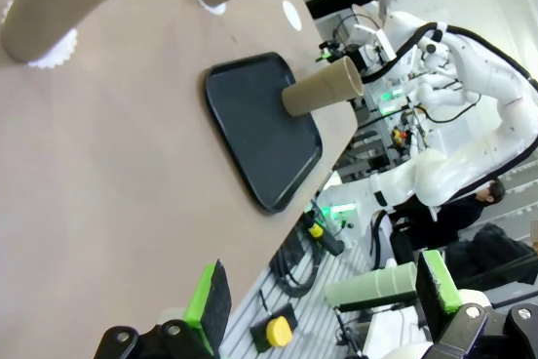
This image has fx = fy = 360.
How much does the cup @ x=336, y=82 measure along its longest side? 17.0 cm
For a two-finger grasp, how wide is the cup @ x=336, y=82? 6.7 cm
